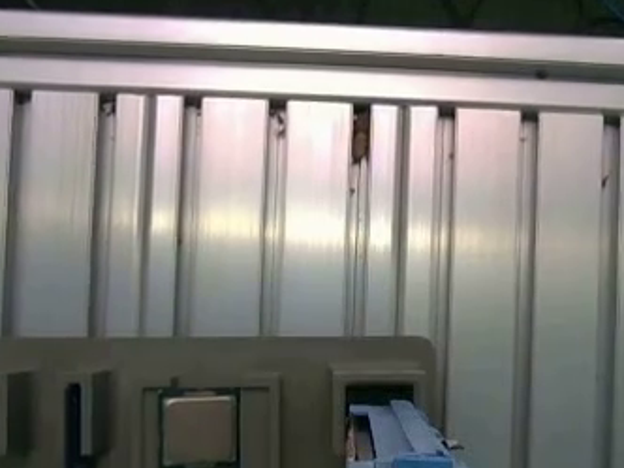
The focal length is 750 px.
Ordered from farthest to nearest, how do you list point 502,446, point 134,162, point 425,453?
point 134,162, point 502,446, point 425,453

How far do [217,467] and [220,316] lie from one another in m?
0.069

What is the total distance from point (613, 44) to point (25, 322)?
0.308 metres

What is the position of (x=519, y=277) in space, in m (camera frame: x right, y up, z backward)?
(0.099, -0.021, -0.351)

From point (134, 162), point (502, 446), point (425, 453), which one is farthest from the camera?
point (134, 162)

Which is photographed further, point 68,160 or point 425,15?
point 425,15

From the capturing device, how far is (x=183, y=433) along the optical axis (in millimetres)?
325

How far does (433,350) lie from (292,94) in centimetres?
13.7

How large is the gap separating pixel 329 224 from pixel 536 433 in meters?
0.138

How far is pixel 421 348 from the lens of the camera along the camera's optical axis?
336 millimetres

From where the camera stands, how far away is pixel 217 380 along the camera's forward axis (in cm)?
33.6

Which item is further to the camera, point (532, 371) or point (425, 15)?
point (425, 15)

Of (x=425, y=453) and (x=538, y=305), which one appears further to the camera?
(x=538, y=305)

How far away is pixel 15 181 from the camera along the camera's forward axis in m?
0.363

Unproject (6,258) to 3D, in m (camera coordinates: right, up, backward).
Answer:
(-0.142, -0.012, -0.358)

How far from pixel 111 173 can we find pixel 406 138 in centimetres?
14.1

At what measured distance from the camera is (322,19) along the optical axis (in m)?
1.234

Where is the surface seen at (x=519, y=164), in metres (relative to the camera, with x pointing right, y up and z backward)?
(0.100, 0.033, -0.357)

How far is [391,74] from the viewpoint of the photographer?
361mm

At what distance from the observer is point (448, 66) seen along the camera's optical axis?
0.367 metres

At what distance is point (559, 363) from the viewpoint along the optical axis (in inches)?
13.43

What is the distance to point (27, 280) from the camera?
0.356 m

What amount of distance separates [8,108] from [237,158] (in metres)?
0.110
